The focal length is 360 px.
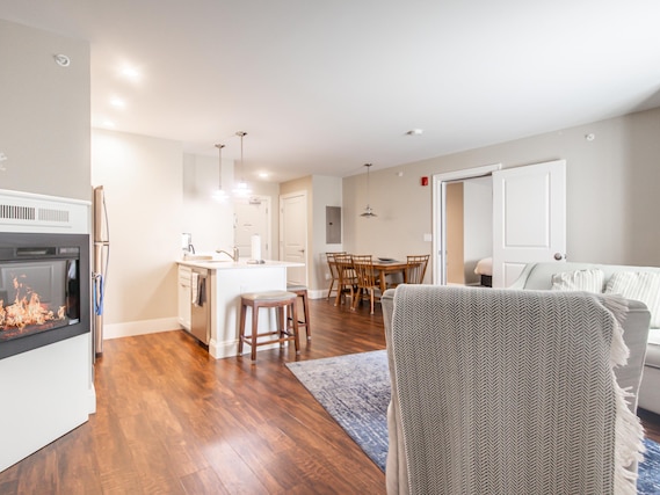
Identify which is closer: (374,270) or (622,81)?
(622,81)

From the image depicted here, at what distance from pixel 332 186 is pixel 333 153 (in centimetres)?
196

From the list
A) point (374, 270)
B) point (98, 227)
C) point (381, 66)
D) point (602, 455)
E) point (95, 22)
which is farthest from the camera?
point (374, 270)

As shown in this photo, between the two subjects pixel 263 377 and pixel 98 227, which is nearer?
pixel 263 377

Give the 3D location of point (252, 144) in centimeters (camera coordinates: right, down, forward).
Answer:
(-103, -137, 483)

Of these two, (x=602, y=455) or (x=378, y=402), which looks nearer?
(x=602, y=455)

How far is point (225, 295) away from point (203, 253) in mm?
1980

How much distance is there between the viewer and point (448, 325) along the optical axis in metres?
1.03

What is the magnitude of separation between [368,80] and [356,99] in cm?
39

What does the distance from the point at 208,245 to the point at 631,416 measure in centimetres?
525

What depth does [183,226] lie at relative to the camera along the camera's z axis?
5290 millimetres

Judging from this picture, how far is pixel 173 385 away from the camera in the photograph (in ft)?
9.28

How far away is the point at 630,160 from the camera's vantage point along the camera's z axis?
375 cm

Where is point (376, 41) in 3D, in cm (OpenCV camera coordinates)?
(30, -135, 237)

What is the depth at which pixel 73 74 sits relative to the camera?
94.1 inches

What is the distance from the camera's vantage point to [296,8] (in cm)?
204

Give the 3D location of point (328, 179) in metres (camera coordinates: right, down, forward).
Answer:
(-0.02, -1.38, 7.32)

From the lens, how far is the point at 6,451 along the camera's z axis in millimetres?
1809

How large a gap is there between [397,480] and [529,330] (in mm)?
661

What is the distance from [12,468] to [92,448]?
329 millimetres

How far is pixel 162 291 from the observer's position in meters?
4.52

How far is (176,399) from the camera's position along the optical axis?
2.57m

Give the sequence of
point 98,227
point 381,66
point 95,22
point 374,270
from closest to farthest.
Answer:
1. point 95,22
2. point 381,66
3. point 98,227
4. point 374,270
